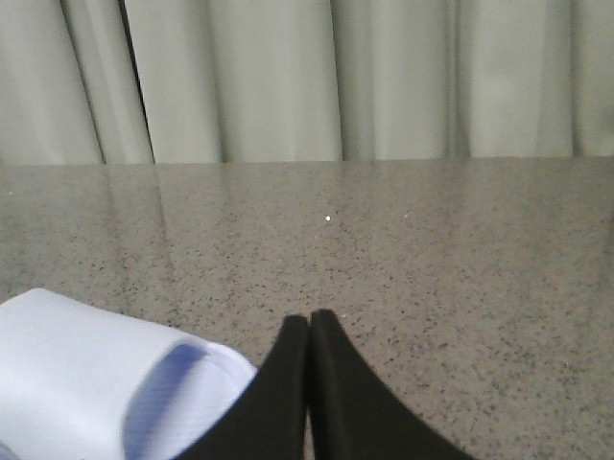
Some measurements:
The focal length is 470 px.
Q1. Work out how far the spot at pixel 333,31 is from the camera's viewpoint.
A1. 596 mm

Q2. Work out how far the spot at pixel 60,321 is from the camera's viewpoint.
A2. 208 mm

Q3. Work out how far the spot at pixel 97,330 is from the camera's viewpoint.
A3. 208 mm

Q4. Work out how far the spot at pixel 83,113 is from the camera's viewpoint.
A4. 651 mm

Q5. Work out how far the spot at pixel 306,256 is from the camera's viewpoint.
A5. 374 mm

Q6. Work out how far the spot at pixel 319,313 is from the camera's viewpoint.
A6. 114 mm

